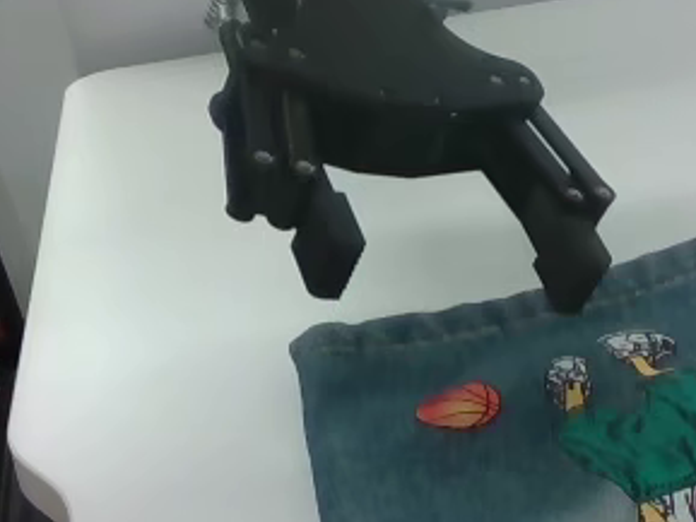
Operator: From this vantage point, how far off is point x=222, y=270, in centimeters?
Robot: 59.3 centimeters
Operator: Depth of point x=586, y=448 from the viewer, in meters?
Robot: 0.454 meters
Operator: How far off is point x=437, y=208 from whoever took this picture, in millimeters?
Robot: 619 millimeters
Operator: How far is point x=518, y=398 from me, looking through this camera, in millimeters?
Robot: 483 millimeters
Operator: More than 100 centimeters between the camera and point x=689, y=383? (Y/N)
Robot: N
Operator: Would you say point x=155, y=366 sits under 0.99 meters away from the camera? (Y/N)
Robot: Y
